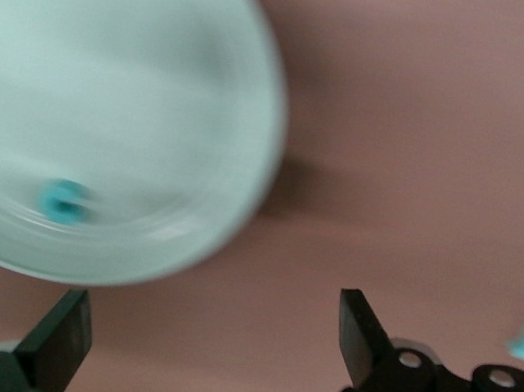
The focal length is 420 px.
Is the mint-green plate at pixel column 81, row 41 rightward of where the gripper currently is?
No.
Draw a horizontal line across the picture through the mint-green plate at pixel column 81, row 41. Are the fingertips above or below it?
Below.
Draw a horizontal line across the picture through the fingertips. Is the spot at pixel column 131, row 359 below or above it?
Below.
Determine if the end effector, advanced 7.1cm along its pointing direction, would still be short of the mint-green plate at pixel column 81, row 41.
No.
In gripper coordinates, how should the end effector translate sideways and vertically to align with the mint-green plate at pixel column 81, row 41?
Left 6.6cm and up 10.4cm.
